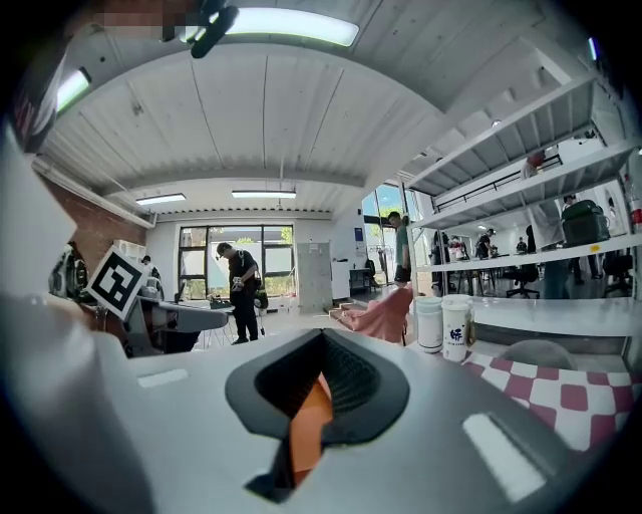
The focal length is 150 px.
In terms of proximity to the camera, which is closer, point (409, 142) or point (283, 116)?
point (283, 116)

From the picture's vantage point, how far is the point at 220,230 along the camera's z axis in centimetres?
378.2

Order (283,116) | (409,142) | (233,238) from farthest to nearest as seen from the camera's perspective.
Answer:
(233,238) > (409,142) > (283,116)

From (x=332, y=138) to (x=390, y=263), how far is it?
14.515ft

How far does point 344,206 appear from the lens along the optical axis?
141.39 inches

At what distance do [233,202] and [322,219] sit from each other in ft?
8.008

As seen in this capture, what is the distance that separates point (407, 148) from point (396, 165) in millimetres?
311

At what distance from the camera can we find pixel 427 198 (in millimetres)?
5291

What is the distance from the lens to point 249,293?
187.1cm

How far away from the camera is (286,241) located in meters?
4.308

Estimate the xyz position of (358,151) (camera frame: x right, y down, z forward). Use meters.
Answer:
(0.541, -1.577, 2.018)

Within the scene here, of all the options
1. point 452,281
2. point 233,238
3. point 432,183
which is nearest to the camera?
point 432,183

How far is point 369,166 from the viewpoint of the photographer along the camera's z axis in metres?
2.379

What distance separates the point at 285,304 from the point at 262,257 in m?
1.460

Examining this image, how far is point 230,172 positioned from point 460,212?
2.979 metres

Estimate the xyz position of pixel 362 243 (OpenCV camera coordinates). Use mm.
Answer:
(1248, -348, 4681)

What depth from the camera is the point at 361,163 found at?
2.301 metres

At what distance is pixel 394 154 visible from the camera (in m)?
1.917

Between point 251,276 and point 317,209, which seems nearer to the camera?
point 251,276

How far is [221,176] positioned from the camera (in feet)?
6.615

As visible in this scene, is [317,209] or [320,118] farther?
[317,209]

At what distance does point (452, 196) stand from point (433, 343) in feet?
20.854

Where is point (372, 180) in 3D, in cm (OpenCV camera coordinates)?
(90.7, -136.1, 254.0)
